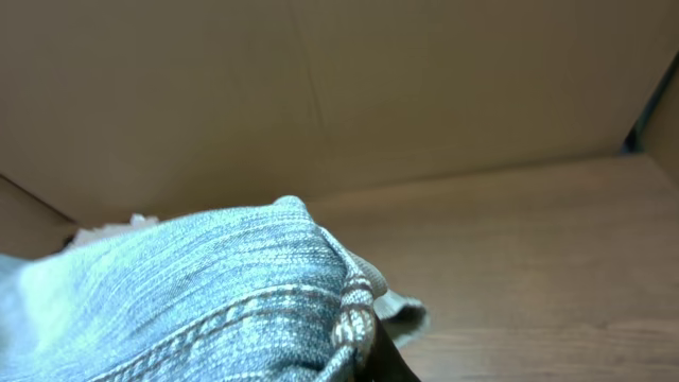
Given the spot at pixel (326,93) and the spot at pixel (479,29), the farther one from the lens is the spot at pixel (326,93).
The spot at pixel (519,127) has a depth from the camera of 29 inches.
The spot at pixel (333,88) has a depth from the camera of 26 inches.
Taking the spot at pixel (381,76) as the reference, the spot at pixel (370,135) is farther away by 4 inches.
